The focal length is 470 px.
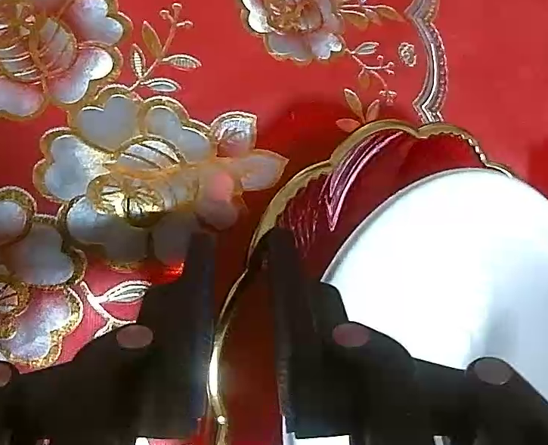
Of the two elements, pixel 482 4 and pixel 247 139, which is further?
pixel 482 4

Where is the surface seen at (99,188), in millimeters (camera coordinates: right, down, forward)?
(-50, -9, 128)

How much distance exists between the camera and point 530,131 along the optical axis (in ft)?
0.77

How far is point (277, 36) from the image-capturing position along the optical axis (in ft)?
0.53

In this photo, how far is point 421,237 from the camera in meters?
0.14

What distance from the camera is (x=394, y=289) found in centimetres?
14.0

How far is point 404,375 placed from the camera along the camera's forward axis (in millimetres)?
72

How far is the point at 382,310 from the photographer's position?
0.468 ft

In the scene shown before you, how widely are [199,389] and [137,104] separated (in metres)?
0.09

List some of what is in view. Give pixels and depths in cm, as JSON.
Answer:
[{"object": "white bowl", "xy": [467, 280], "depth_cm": 15.5}]

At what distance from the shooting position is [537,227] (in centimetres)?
15.0

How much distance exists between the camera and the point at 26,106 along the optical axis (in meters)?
0.12

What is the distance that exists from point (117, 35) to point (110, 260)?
0.230 feet

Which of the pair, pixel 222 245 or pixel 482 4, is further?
pixel 482 4

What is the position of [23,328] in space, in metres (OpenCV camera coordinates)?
(-0.069, 0.033, 0.116)
